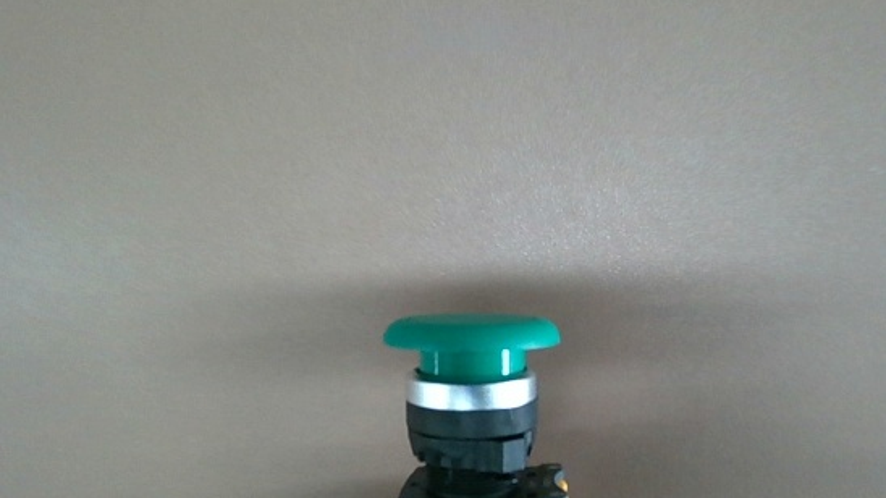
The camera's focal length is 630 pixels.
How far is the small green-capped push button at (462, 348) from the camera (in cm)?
14.1
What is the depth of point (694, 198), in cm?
19.7
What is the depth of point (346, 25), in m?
0.196
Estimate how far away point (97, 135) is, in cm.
20.4
